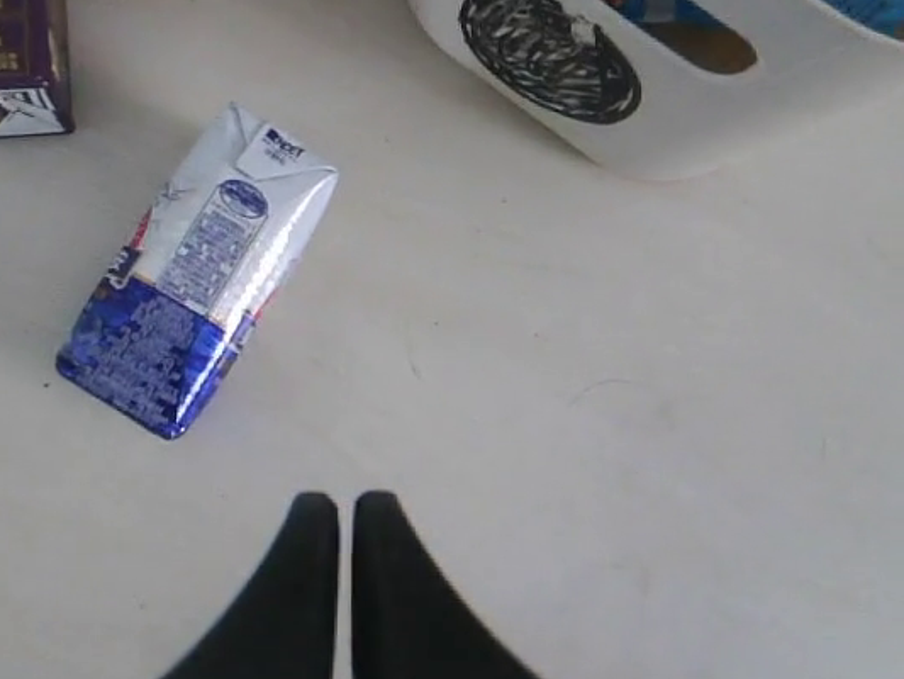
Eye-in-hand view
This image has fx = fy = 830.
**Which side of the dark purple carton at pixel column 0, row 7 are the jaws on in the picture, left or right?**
right

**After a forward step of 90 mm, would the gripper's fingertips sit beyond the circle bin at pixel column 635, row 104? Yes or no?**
no

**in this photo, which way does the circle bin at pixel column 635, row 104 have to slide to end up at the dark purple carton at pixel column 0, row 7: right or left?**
left

